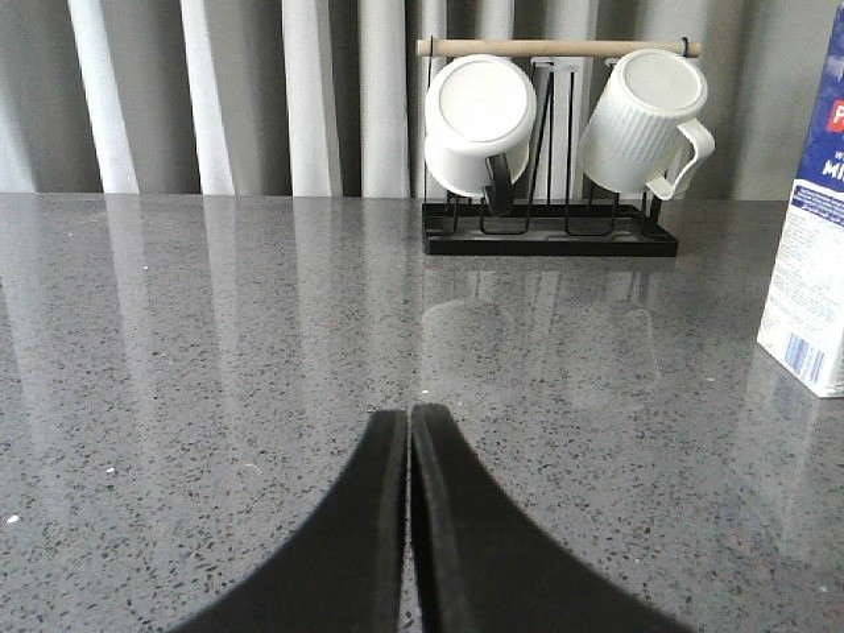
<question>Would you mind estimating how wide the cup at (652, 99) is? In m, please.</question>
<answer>0.096 meters</answer>
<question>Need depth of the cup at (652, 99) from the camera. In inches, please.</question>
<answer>19.8 inches</answer>
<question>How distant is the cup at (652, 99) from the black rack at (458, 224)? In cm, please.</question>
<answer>22.1 centimeters</answer>
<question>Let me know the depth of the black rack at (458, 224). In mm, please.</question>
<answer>654 millimeters</answer>
